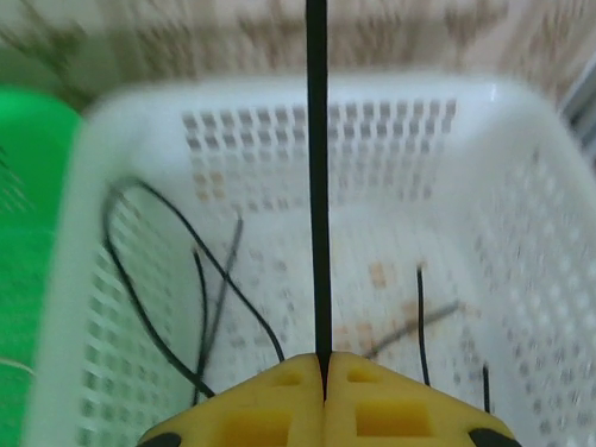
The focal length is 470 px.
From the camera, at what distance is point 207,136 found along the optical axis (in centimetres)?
26.8

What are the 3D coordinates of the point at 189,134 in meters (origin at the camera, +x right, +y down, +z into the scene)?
(-0.061, -0.051, 0.265)

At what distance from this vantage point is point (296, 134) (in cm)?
27.9

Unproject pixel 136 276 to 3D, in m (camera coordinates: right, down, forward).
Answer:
(-0.081, 0.026, 0.239)

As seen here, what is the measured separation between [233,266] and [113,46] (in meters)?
0.160

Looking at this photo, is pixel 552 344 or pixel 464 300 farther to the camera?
pixel 464 300

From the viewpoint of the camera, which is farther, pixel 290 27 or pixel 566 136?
pixel 290 27

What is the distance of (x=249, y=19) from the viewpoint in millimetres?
291

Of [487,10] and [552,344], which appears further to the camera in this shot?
[487,10]

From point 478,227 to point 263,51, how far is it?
189 mm

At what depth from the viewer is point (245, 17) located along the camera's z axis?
289 millimetres

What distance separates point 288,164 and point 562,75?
262 mm

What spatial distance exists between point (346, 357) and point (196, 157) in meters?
0.213

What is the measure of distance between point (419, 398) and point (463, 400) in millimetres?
230

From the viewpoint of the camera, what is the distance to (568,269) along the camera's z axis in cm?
24.2

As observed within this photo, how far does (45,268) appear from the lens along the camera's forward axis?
0.304 metres

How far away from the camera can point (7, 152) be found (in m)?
0.272

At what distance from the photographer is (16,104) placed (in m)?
0.249

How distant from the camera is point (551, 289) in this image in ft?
0.824

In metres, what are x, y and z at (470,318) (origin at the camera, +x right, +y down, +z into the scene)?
(0.112, 0.061, 0.299)

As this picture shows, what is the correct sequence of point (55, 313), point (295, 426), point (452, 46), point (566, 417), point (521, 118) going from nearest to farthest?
point (295, 426)
point (55, 313)
point (566, 417)
point (521, 118)
point (452, 46)

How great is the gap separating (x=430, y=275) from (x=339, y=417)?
10.18 inches

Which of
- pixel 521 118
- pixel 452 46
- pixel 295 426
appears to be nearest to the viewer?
pixel 295 426
